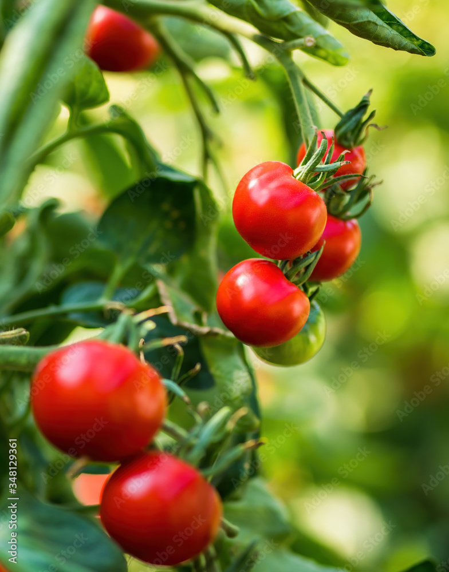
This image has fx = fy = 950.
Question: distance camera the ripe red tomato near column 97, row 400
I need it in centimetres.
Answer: Roughly 31.7 cm from the viewpoint.

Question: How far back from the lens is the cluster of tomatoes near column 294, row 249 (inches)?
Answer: That's 14.1 in.

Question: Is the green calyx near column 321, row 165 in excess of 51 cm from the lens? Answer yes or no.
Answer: No.

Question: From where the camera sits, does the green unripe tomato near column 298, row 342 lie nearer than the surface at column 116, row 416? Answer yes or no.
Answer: No.

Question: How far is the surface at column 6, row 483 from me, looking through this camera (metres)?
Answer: The camera is 0.433 m from the surface at column 6, row 483.

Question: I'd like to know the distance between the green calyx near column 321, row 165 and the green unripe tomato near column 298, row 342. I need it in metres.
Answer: roughly 0.074 m

